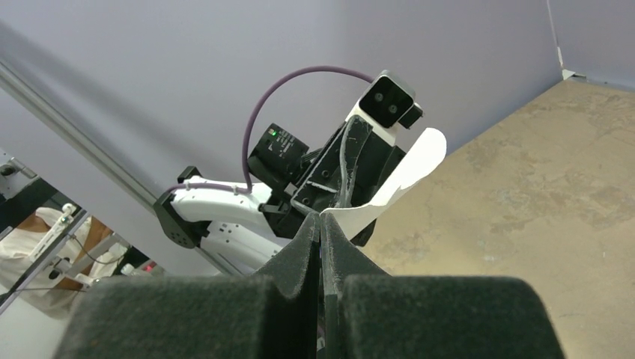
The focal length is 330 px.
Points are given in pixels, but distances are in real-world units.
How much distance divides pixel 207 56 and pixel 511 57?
2.360 feet

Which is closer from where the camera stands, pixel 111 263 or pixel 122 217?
pixel 122 217

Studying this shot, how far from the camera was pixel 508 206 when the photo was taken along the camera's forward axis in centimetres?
63.7

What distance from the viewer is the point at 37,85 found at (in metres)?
0.636

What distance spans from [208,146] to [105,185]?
304 millimetres

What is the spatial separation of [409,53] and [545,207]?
0.431 metres

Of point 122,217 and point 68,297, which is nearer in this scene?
point 122,217

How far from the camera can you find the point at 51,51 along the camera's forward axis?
24.21 inches

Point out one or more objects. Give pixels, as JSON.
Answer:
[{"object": "filter", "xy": [400, 179]}]

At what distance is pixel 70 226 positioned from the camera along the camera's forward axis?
3.321 ft

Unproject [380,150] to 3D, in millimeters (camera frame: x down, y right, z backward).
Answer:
(-32, 54, -309)

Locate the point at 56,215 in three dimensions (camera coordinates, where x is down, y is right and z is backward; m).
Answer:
(0.111, -0.957, -1.151)

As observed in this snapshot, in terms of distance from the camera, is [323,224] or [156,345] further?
[323,224]

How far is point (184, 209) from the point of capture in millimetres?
507

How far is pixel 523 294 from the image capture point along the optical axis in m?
0.033

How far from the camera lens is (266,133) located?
0.375 meters

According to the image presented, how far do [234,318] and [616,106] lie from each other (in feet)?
2.935

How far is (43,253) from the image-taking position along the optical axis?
94.0 centimetres
